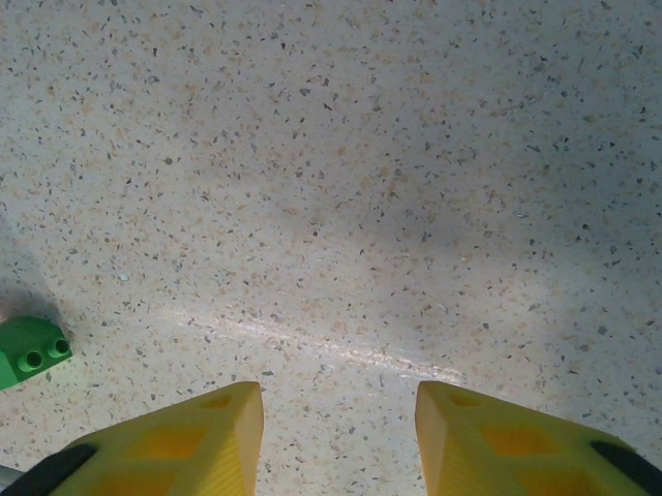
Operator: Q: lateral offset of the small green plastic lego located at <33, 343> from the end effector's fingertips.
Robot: Left: 0.146 m
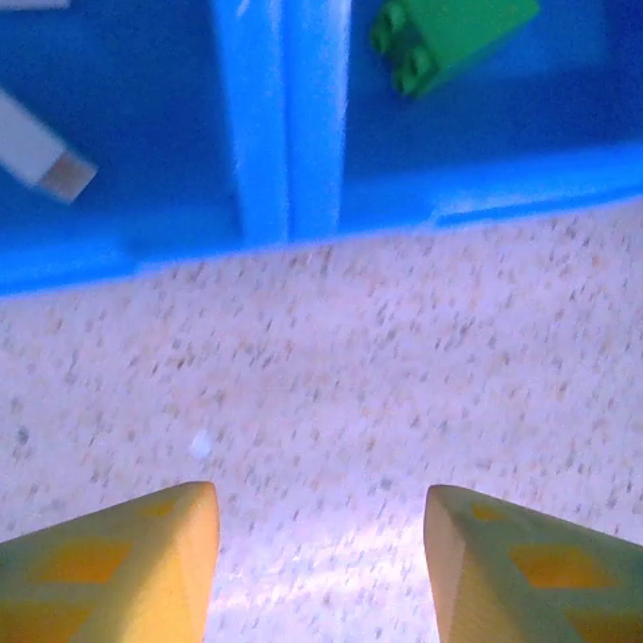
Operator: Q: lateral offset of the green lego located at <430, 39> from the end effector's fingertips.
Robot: Right: 0.034 m
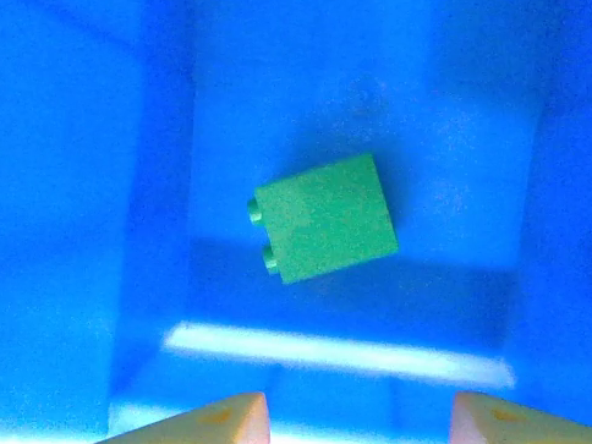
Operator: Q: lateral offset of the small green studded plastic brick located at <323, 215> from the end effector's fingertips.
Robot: Left: 0.011 m
